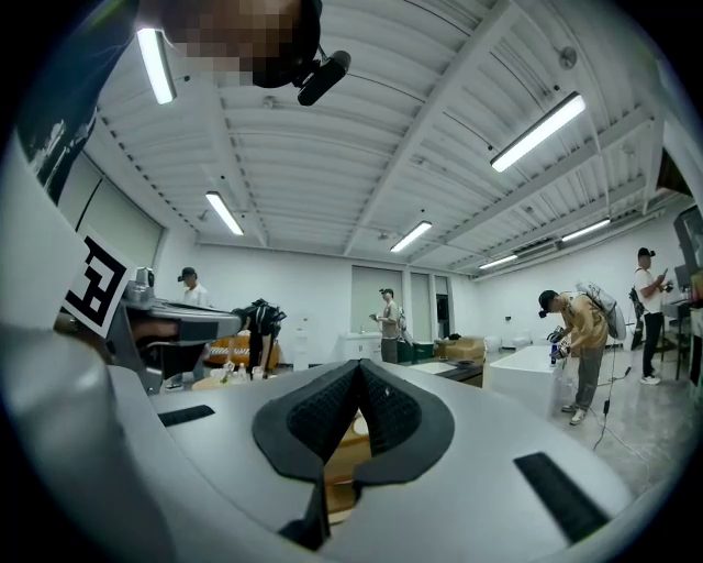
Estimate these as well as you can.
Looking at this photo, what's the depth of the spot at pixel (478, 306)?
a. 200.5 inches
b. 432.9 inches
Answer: a. 200.5 inches
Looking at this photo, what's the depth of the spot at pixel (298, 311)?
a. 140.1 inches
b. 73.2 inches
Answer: a. 140.1 inches
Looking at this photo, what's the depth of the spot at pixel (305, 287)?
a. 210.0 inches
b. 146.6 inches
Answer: b. 146.6 inches
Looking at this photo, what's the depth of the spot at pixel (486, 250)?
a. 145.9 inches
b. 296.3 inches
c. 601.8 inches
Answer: a. 145.9 inches
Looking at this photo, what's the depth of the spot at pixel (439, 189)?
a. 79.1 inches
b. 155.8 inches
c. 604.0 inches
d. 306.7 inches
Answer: a. 79.1 inches
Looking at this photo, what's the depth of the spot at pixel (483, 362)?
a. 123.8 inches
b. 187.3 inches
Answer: a. 123.8 inches
